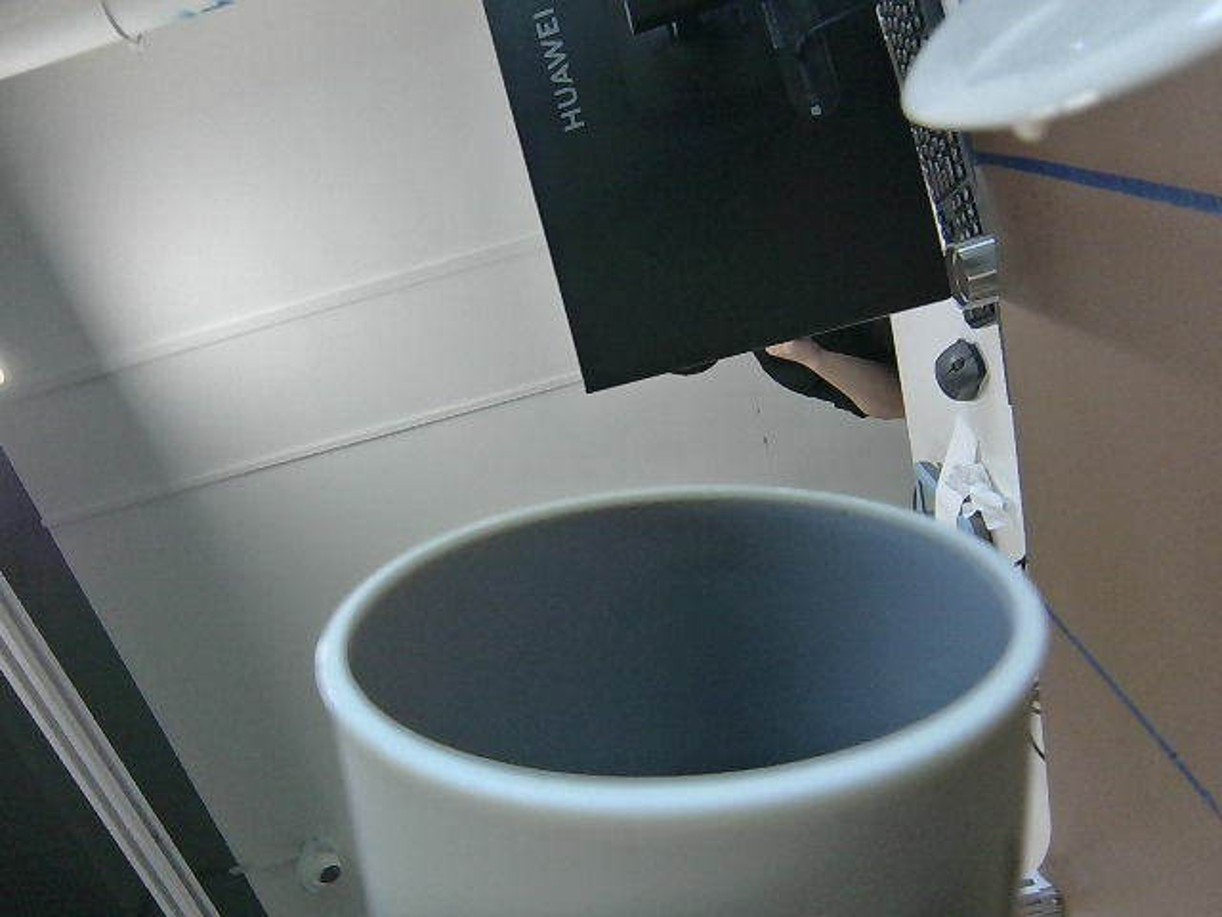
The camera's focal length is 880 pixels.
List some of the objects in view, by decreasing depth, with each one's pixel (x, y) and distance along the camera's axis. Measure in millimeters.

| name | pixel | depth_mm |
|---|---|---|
| white tissue | [965, 486] | 1178 |
| black plastic object | [961, 369] | 1093 |
| black monitor | [711, 180] | 737 |
| silver metal object | [970, 266] | 728 |

